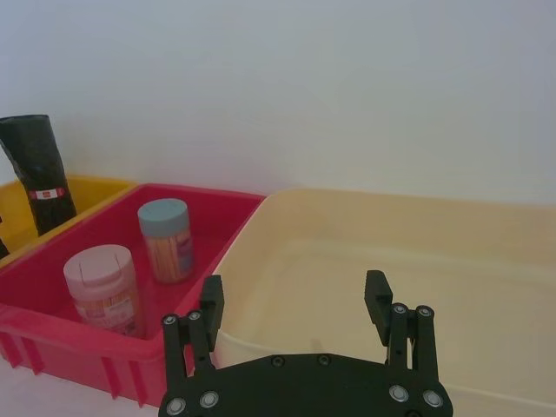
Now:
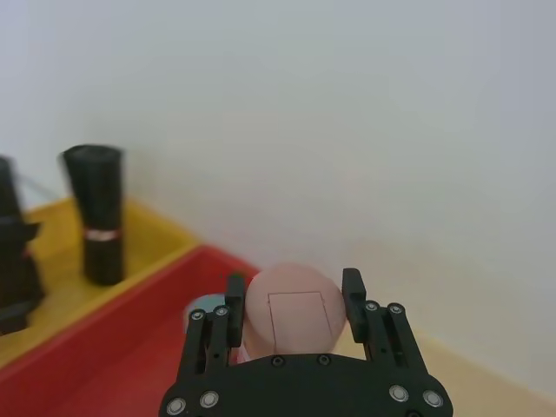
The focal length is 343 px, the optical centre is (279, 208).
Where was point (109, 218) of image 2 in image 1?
[53, 175]
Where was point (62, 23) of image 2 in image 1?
out of view
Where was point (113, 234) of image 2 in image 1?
[60, 191]
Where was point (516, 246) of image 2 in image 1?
[364, 85]
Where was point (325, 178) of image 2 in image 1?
[221, 88]
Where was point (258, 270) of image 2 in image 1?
[195, 187]
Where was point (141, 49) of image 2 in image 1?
[38, 28]
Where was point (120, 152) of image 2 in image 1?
[45, 114]
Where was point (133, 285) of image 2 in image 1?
[88, 212]
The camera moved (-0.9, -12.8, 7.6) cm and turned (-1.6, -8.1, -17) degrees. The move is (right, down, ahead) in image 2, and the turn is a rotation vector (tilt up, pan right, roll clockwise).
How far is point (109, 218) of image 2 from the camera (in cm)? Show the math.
Match in image 1: (53, 175)
Lens distortion: small
Without the rotation = (53, 175) rotated by (1.6, 8.1, 17) degrees = (134, 115)
Parallax in y = 115 - 218 = -103 px
Pixels from centre = 115 - 208 = -93 px
Depth = (focal length * move down - pixels from centre * move ahead) / parallax = (343 * (-12.8) - (-93) * 7.6) / (-103) = (-4390.4 - (-706.8)) / (-103) = -3683.6 / (-103) = 35.8 cm
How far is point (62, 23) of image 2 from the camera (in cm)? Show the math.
Match in image 1: out of view, so can't triangulate
Depth by eye ~ 39.5 cm
